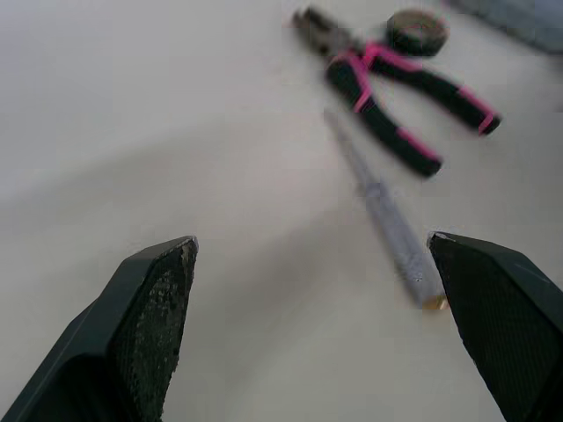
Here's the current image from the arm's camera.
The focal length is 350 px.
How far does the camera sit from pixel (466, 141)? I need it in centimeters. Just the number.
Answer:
19.2
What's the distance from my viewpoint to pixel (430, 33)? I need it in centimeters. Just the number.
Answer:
23.5
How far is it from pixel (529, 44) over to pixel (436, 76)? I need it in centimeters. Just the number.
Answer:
8.4
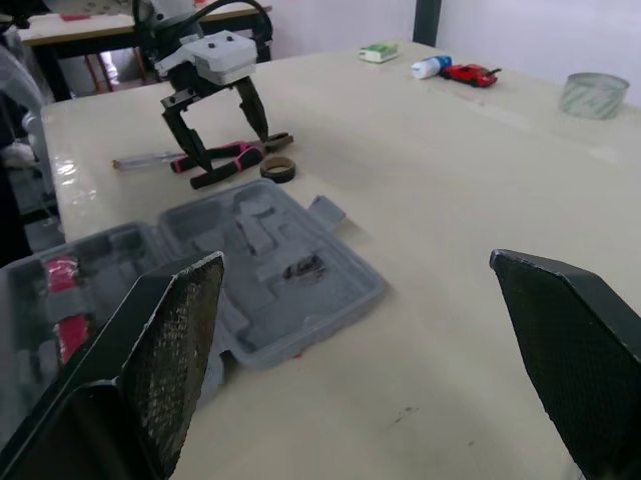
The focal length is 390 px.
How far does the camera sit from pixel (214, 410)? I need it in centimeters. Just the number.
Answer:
23.4
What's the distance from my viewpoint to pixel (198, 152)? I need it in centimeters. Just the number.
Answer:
42.6
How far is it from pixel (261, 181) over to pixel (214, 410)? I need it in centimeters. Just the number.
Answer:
24.2
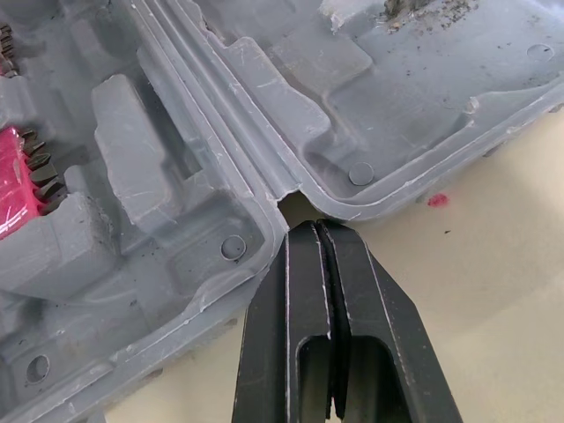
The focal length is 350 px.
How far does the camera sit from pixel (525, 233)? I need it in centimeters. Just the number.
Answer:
9.9
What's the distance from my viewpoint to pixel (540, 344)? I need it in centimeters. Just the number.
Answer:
8.8
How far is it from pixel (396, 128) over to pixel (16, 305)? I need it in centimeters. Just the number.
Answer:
13.5
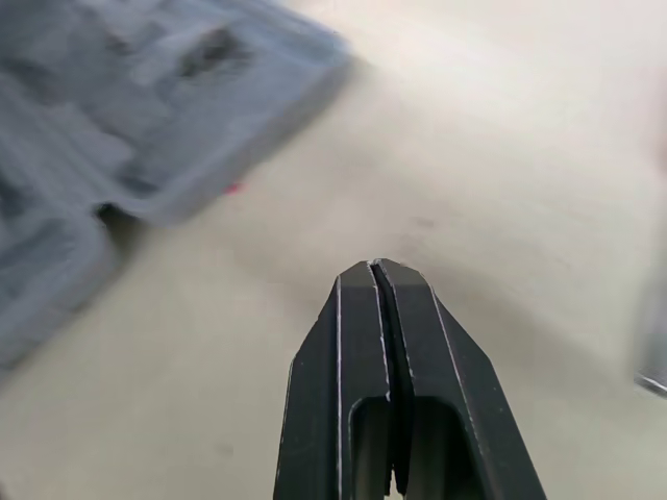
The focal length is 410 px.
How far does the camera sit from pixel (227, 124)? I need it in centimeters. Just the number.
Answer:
17.6
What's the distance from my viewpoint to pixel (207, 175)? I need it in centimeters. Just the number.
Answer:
15.9
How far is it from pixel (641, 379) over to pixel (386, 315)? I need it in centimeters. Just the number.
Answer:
10.2
